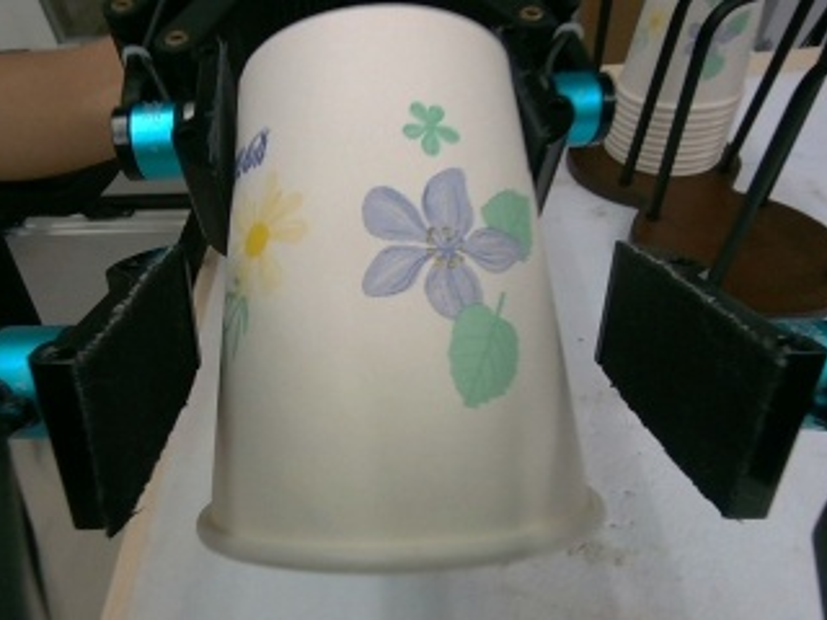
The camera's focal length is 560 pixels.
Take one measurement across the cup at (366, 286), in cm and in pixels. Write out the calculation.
Actual size ≈ 5.8 cm
Opposite edges: (226, 286), (549, 286)
Size in pixels = 549 - 226 = 323 px
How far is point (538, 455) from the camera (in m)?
0.088
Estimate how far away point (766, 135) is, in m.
0.396
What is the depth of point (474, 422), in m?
0.085
